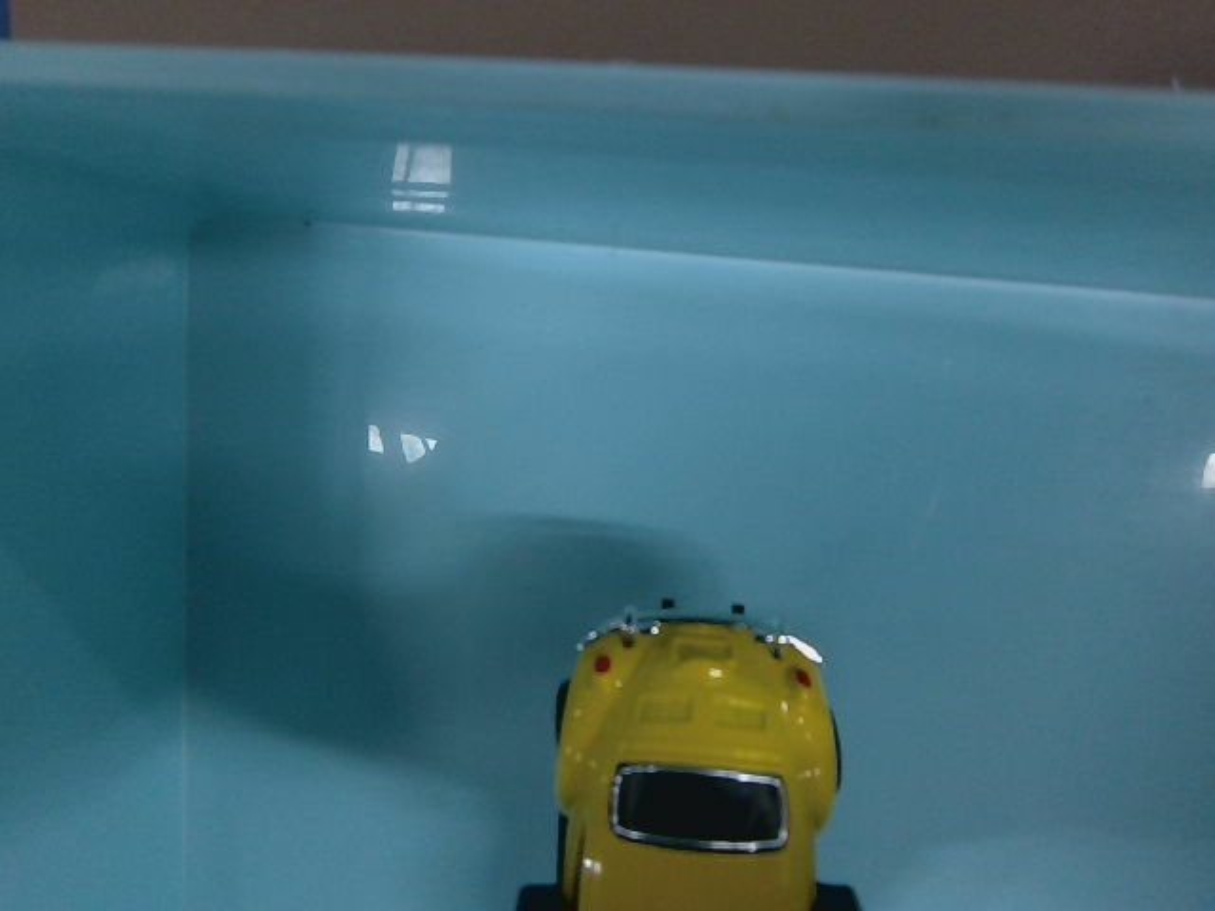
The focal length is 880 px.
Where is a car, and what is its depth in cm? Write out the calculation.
Position in the image: (697, 739)
Endpoints: (559, 755), (840, 755)
Apparent span = 840 − 559 = 281 px
Physical span ≈ 4.1 cm
Depth = focal length × physical span ÷ apparent span = 880 × 4.1 ÷ 281 = 12.8 cm
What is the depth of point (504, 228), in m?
0.179
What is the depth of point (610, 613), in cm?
19.5
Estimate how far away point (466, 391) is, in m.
0.195
